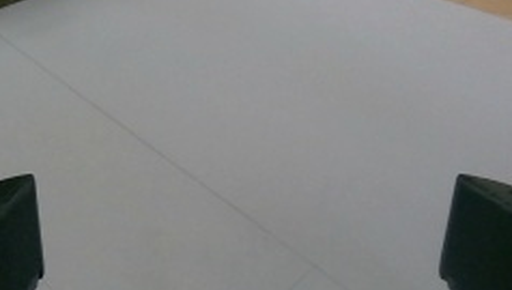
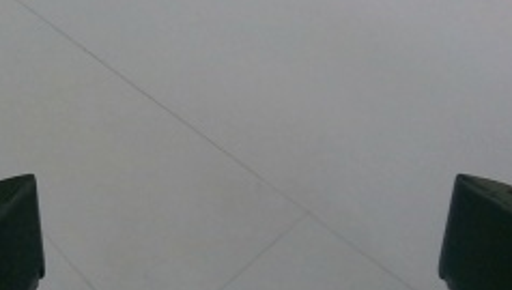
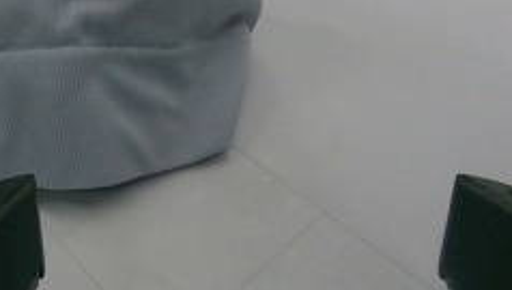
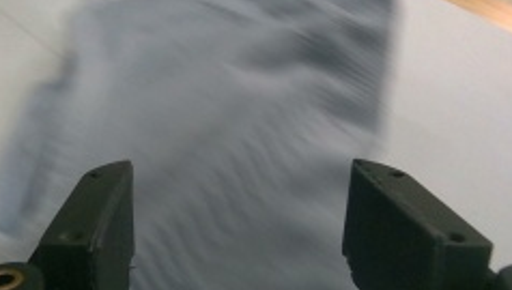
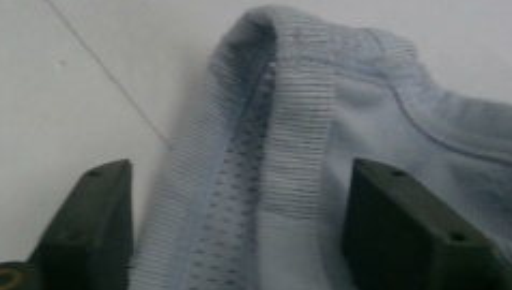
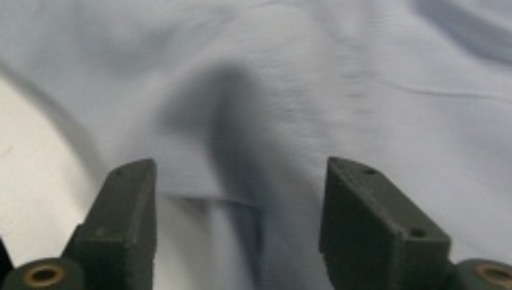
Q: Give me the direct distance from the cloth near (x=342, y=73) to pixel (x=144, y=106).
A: 3.4 inches
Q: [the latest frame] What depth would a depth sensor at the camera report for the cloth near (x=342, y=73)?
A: 8.4 inches
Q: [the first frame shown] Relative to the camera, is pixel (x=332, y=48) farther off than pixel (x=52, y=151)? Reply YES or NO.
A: YES
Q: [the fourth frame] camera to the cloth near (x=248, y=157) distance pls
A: 9.5 inches
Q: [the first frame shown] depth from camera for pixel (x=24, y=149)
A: 10.2 inches
